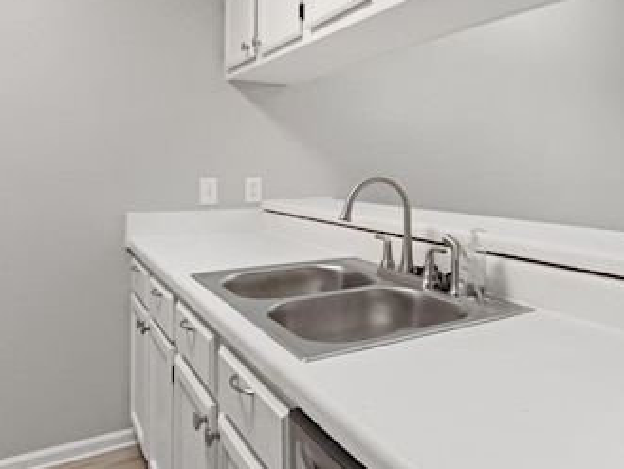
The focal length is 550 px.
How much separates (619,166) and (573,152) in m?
0.48

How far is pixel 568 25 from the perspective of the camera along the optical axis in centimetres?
327

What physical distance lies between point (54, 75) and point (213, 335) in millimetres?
1600

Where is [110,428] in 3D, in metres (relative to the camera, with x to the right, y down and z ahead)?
(-0.84, 0.82, 2.66)

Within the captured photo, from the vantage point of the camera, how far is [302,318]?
55.8 inches

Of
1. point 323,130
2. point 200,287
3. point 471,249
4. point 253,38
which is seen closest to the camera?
point 471,249

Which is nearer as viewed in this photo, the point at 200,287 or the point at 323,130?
the point at 200,287

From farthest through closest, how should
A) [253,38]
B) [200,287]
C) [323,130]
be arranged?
1. [323,130]
2. [253,38]
3. [200,287]

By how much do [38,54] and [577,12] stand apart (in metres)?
3.09

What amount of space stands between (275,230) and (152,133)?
27.1 inches

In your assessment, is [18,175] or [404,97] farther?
[404,97]

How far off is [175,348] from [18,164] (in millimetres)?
1193

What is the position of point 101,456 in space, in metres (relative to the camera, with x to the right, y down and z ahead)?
(-0.85, 0.91, 2.60)

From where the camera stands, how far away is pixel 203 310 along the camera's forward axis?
138 centimetres

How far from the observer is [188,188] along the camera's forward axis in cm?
262

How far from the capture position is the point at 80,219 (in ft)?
8.22

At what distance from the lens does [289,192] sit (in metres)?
2.76

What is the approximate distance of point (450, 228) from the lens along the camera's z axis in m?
1.49

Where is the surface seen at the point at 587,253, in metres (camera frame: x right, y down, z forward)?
(0.58, 0.04, 1.08)

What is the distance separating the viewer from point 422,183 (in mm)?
2960

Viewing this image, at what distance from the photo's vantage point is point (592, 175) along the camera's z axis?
3440 mm

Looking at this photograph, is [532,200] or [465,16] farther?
[532,200]

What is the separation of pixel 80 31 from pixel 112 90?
0.86 feet
